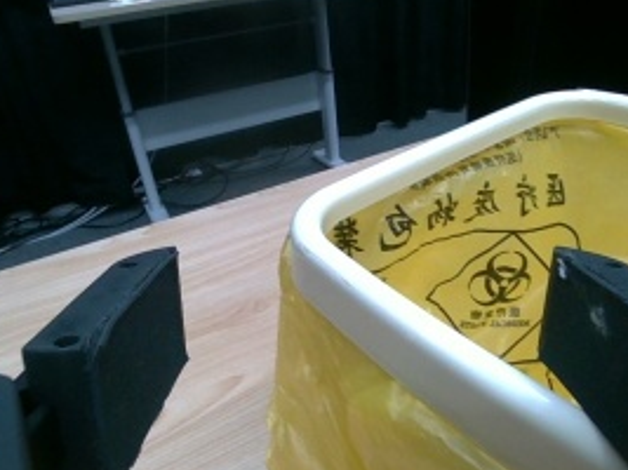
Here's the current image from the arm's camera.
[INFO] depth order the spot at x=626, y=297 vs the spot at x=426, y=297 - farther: The spot at x=426, y=297.
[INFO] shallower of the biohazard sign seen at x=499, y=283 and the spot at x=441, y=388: The spot at x=441, y=388.
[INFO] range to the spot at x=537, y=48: 1.393 m.
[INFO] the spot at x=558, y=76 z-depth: 1.367 m.
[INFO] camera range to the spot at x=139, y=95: 1.923 m.
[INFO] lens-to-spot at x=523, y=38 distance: 1.380 m.
